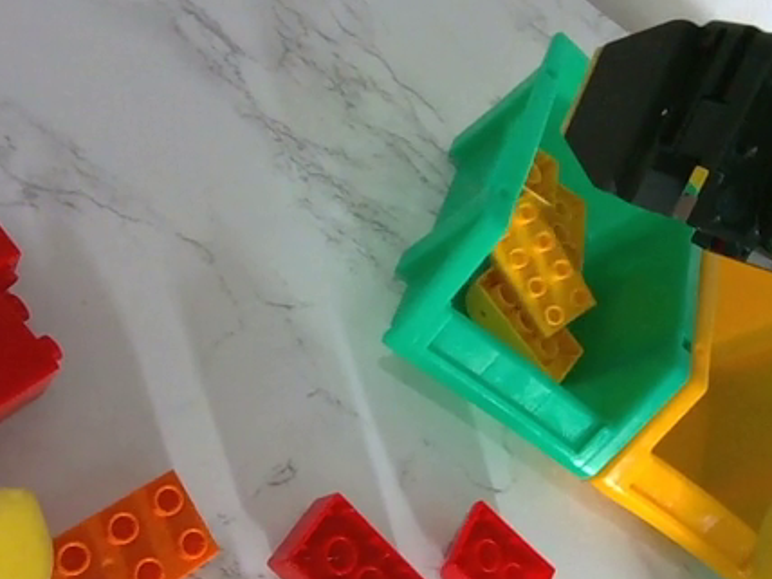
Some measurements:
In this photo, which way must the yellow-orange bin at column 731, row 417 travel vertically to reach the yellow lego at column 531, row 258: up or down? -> up
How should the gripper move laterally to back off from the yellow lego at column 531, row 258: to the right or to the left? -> left
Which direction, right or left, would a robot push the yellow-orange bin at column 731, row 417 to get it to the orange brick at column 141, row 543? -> left
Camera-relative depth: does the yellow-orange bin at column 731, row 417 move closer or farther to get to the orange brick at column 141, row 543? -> closer
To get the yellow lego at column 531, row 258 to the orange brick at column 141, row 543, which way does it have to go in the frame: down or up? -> down
